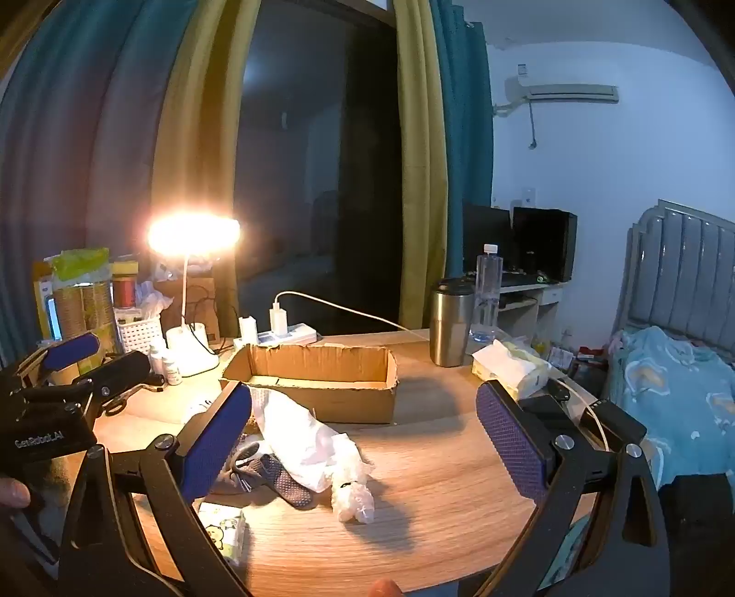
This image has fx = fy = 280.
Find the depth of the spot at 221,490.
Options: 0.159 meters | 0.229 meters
0.229 meters
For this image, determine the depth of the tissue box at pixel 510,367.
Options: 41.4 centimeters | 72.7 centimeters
41.4 centimeters
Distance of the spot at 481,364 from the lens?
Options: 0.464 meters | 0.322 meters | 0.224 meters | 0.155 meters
0.464 meters
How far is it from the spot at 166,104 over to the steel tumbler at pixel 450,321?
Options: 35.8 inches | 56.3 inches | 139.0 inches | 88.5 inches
35.8 inches
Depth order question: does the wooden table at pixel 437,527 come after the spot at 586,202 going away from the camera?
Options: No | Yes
No
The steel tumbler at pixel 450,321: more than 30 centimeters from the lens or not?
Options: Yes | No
Yes
